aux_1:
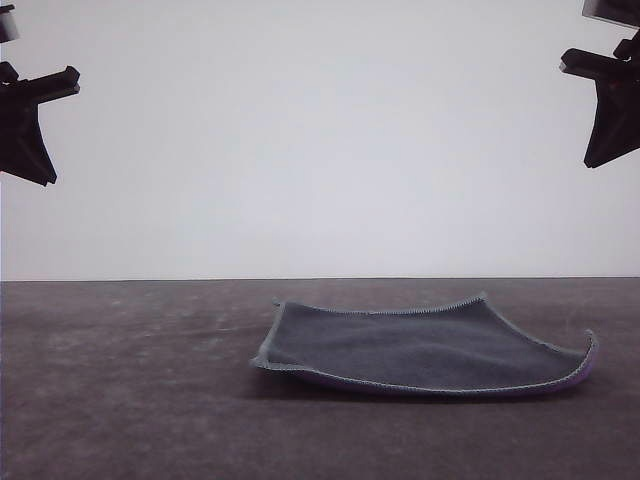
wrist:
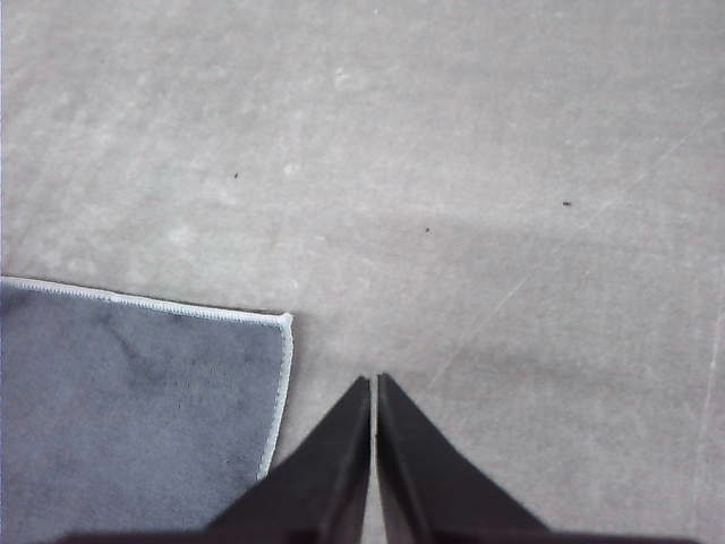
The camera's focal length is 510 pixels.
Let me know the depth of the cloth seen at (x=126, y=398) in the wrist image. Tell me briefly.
Somewhere near 30.2 centimeters.

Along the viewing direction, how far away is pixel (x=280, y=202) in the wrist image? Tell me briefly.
That's 35.1 centimeters.

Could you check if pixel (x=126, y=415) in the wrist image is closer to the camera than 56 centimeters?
yes

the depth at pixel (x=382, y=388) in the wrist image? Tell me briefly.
I'd estimate 12.4 centimeters.

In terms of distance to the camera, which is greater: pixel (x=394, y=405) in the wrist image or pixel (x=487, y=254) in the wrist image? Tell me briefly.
Pixel (x=487, y=254) in the wrist image is further away.

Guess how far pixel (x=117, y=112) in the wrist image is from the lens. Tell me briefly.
Pixel (x=117, y=112) in the wrist image sits about 41.2 centimeters away.

